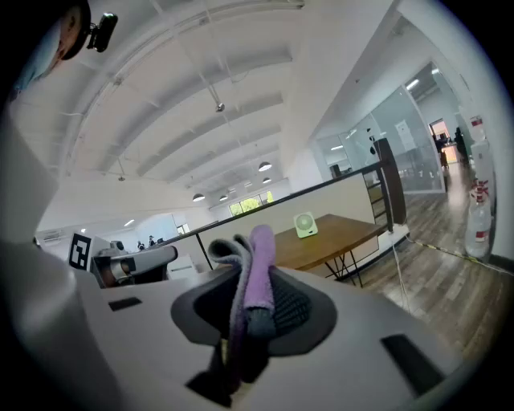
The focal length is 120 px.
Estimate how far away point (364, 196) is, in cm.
99.4
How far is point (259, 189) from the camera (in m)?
6.09
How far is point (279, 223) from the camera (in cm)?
106.7
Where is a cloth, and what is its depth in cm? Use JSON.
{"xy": [254, 274], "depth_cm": 9.3}
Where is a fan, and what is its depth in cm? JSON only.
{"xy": [304, 226], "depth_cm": 77.4}
